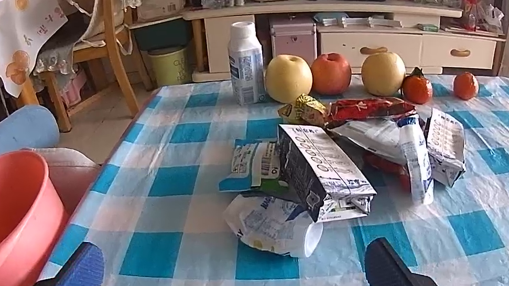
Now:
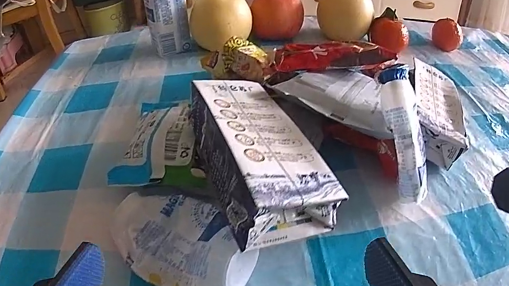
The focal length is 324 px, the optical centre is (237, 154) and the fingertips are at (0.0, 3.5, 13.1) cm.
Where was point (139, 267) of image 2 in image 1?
[247, 237]
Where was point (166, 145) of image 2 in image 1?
[261, 166]
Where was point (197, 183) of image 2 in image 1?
[282, 190]
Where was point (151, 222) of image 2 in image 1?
[255, 211]
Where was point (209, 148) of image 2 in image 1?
[292, 166]
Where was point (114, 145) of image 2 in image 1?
[217, 167]
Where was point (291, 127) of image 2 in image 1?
[343, 155]
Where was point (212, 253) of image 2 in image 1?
[296, 225]
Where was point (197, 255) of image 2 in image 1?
[286, 228]
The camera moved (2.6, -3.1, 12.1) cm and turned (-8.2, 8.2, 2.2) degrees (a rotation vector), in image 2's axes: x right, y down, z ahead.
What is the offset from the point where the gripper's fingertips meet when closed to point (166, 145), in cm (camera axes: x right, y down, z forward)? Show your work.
Match in image 1: (261, 166)
Lens distortion: small
Without the rotation = (261, 166) rotated by (8.2, -8.2, -2.2) degrees = (214, 119)
Parallax in x = 214 − 166 = 48 px
Pixels from centre = 214 − 237 = -23 px
Depth = (focal length × move right − pixels from centre × move ahead) / parallax = (324 × 2.6 − (-23) × 12.1) / 48 = (842.4 − (-278.3)) / 48 = 1120.7 / 48 = 23.3 cm
Right of the camera = (x − centre x) × depth / focal length = (166 − 237) × 23.3 / 324 = -5.1 cm
Down from the camera = (y − centre y) × depth / focal length = (145 − 154) × 23.3 / 324 = -0.6 cm
Offset = (right, down, depth) − fingertips = (-5.1, -0.6, 23.3) − (0.0, 3.5, 13.1) = (-5.1, -4.1, 10.2) cm
If I closed now, would that point be between the fingertips? no
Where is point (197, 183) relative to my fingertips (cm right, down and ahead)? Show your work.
Match in image 1: (282, 190)
Lens distortion: small
Without the rotation = (282, 190) rotated by (8.2, -8.2, -2.2) degrees = (236, 142)
Parallax in y = 142 − 183 = -41 px
Pixels from centre = 142 − 154 = -12 px
Depth = (focal length × move down − pixels from centre × move ahead) / parallax = (324 × (-3.1) − (-12) × 12.1) / (-41) = (-1004.4 − (-145.2)) / (-41) = -859.2 / (-41) = 21.0 cm
Right of the camera = (x − centre x) × depth / focal length = (197 − 237) × 21.0 / 324 = -2.6 cm
Down from the camera = (y − centre y) × depth / focal length = (183 − 154) × 21.0 / 324 = 1.9 cm
Offset = (right, down, depth) − fingertips = (-2.6, 1.9, 21.0) − (0.0, 3.5, 13.1) = (-2.6, -1.6, 7.9) cm
If I closed now, would that point be between the fingertips? no
